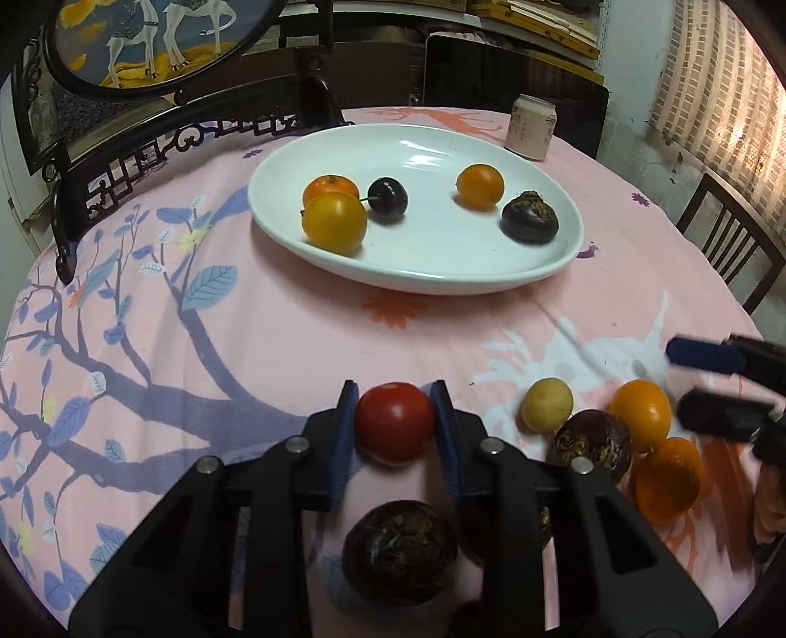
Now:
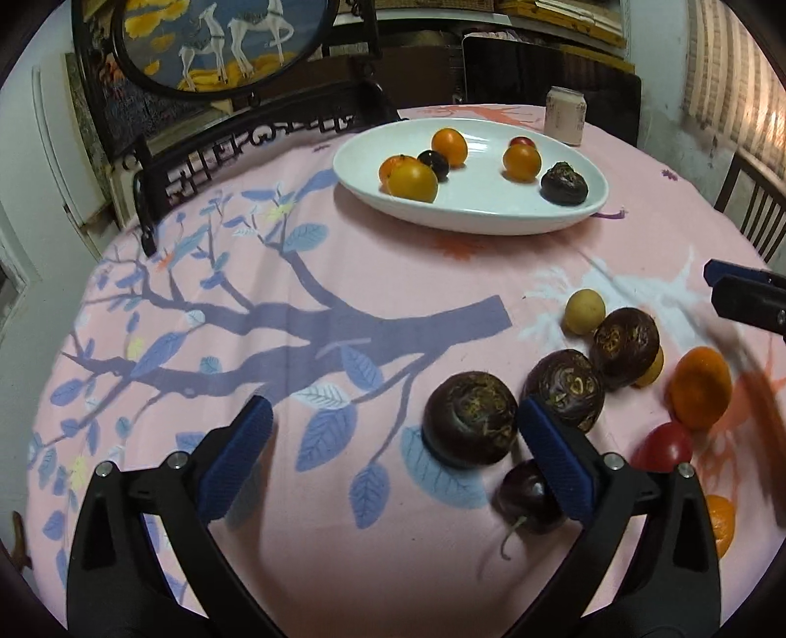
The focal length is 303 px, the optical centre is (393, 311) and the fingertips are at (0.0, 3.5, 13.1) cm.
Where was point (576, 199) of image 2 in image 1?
[544, 238]
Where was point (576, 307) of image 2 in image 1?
[537, 405]
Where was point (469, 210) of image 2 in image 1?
[404, 272]
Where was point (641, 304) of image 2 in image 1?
[611, 380]
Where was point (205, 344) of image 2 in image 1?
[107, 421]
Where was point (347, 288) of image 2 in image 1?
[253, 370]
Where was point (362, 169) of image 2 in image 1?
[286, 190]
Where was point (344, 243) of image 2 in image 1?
[254, 299]
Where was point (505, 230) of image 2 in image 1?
[452, 291]
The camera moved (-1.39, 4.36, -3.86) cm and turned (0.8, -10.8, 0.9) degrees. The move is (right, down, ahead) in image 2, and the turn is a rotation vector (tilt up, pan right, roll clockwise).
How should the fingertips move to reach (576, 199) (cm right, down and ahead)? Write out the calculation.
Match in image 1: (544, 238)
Lens distortion: too large to triangulate
Depth by eye ≈ 21.2 cm
Right of the camera ≈ 15.8 cm
Down from the camera ≈ -9.6 cm
Offset = (right, down, depth) - fingertips = (15.8, -9.6, 21.2) - (0.0, 3.5, 13.1) = (15.8, -13.1, 8.1) cm
Is that point where the fingertips would close? no
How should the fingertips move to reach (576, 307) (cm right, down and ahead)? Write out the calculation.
Match in image 1: (537, 405)
Lens distortion: too large to triangulate
Depth by eye ≈ 13.8 cm
Right of the camera ≈ 9.7 cm
Down from the camera ≈ -0.2 cm
Offset = (right, down, depth) - fingertips = (9.7, -0.2, 13.8) - (0.0, 3.5, 13.1) = (9.7, -3.7, 0.7) cm
Is that point where the fingertips would close? no
